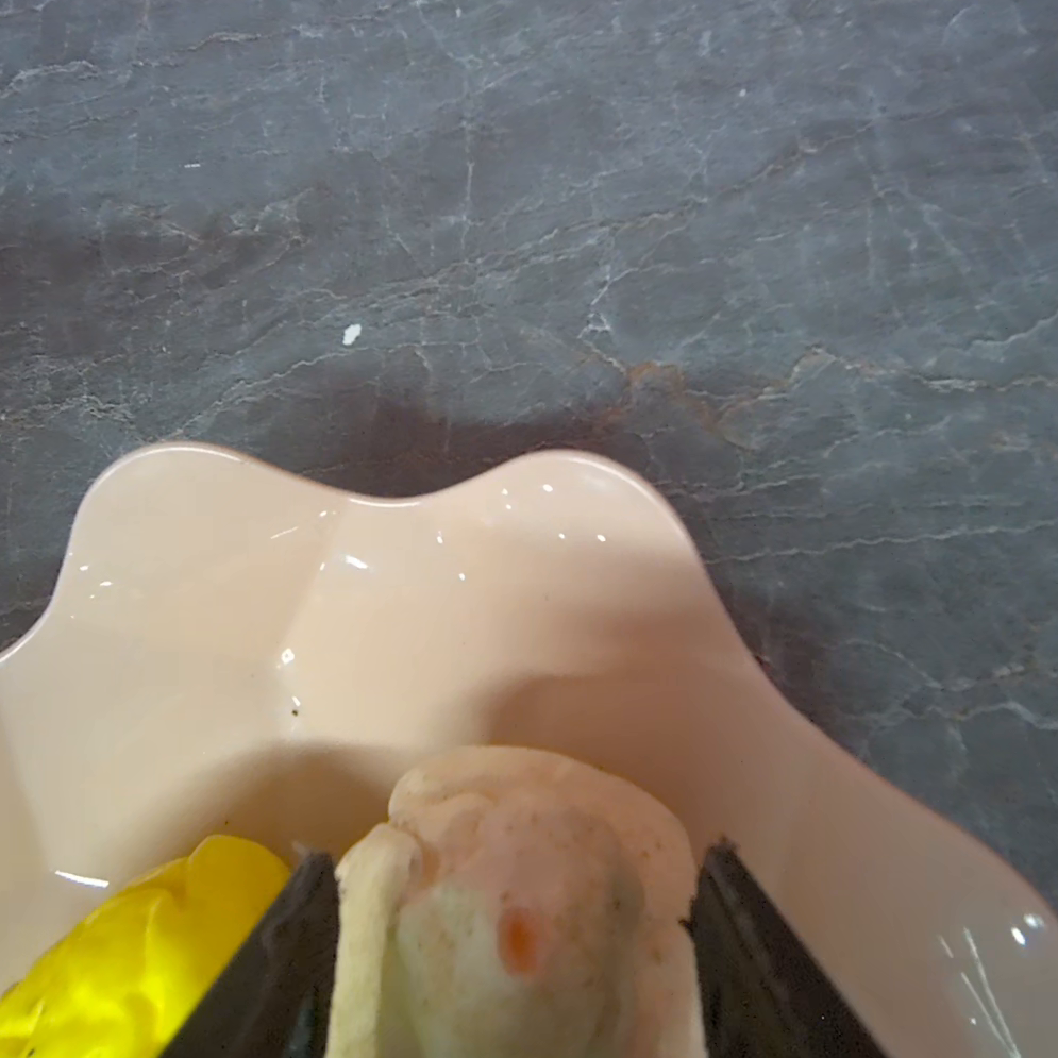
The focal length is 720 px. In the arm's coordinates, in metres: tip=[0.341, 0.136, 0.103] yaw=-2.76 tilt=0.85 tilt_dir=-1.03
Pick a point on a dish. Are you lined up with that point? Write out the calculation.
Dish: at (272, 620)
Spot straight below the gripper: (497, 899)
Error right in the picture ≈ -0.063 m
Error up in the picture ≈ 0.047 m
Picture right, in the arm's axes = (cos(yaw), sin(yaw)) = (cos(-2.76), sin(-2.76)) = (-0.928, -0.372)
Picture up, in the arm's axes = (-sin(yaw), cos(yaw)) = (0.372, -0.928)
Move = error right × picture right + error up × picture up = -0.063 × (-0.928, -0.372) + 0.047 × (0.372, -0.928) = (0.076, -0.020) m
Target = tip + move = (0.341, 0.136) + (0.076, -0.020) = (0.417, 0.116) m
Length of the move = √(0.076² + (-0.020)²) = 0.079 m
Lined up (within 0.02 m)? 0.079 ≥ 0.02, so no
